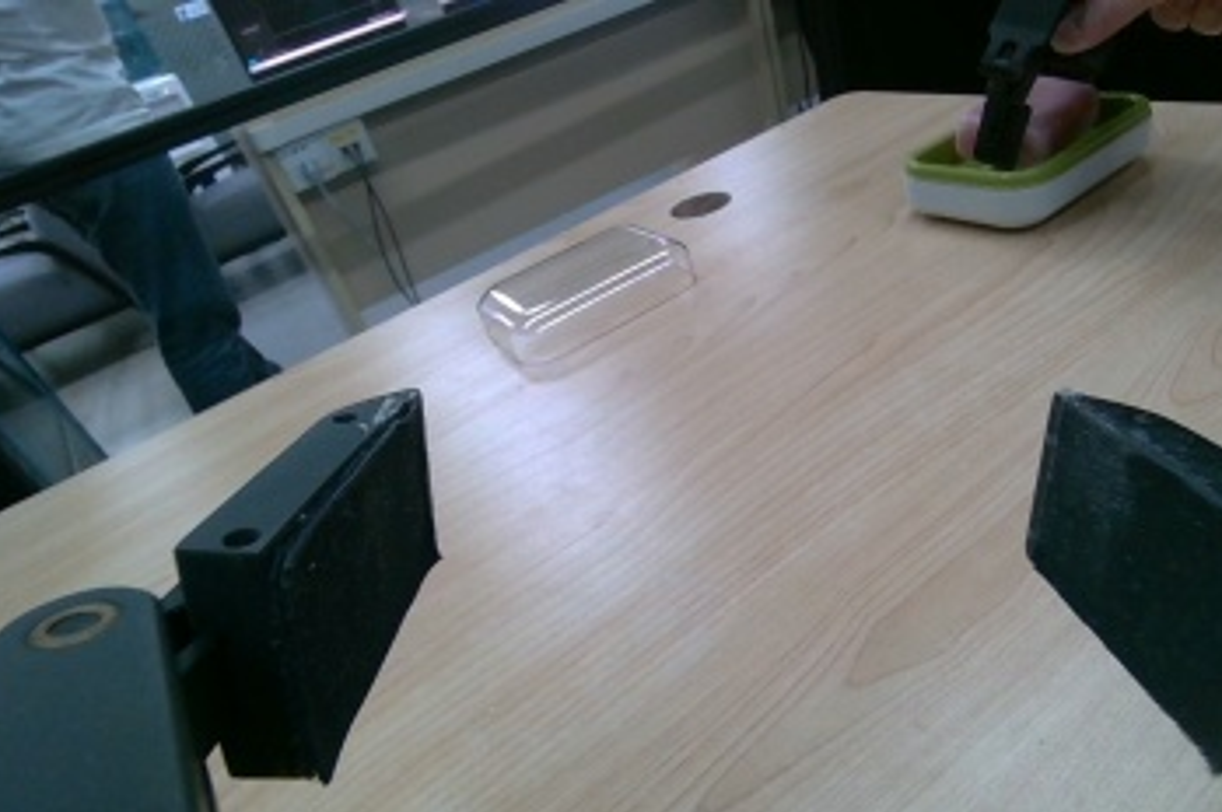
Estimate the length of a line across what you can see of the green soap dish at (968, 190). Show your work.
True span ≈ 14.0 cm
Edge pixels: (913, 202), (1146, 138)
Span in the image = √((1146 − 913)² + (202 − 138)²) = 242 px
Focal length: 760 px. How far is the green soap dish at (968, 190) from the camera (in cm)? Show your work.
Depth = focal length × true span / span in the image = 760 × 14.0 / 242 = 44.0 cm
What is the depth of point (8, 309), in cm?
215.5
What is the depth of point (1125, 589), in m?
0.084
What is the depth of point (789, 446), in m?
0.341
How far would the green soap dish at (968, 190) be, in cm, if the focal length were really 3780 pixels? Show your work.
Depth = focal length × true span / span in the image = 3780 × 14.0 / 242 = 218.7 cm
